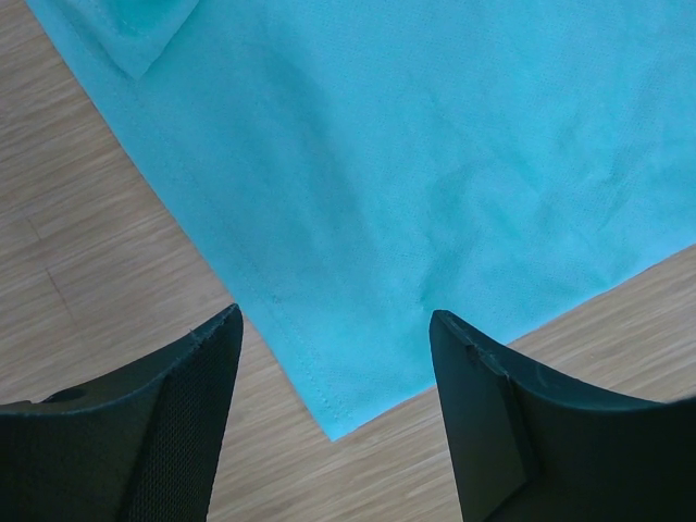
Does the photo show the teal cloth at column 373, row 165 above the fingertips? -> yes
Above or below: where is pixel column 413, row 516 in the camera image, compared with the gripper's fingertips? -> below
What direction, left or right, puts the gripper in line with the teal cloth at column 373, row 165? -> right
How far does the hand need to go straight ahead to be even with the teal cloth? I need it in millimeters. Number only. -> 80
